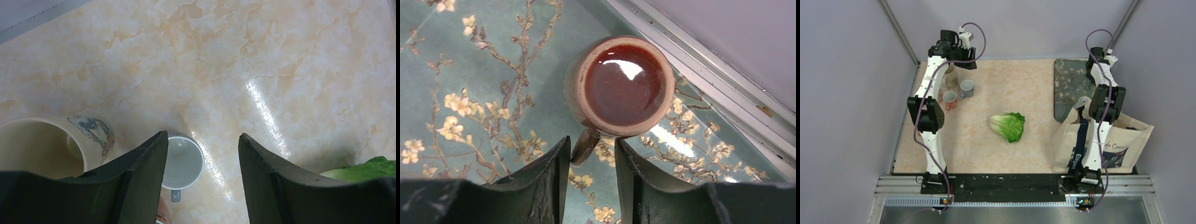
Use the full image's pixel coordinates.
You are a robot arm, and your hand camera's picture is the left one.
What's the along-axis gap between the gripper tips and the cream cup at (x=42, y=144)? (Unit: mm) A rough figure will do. 47 millimetres
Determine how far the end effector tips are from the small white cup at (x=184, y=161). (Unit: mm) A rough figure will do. 125 millimetres
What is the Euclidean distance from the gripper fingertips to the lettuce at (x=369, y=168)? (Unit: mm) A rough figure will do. 316 millimetres
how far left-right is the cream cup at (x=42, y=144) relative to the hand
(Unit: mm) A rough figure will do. left 197 millimetres
